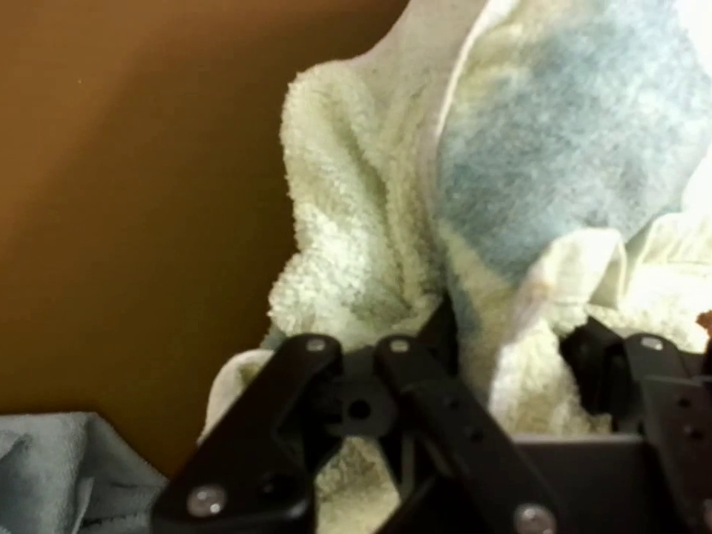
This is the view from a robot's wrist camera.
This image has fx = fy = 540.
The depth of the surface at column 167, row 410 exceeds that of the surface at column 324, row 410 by 30 cm.
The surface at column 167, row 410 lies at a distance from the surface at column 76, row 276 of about 12 cm.
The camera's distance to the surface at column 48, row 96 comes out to 40 cm.
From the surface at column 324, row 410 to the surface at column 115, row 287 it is 34 cm.
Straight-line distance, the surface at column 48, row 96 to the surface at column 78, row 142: 4 cm.
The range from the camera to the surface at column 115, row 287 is 41 cm.
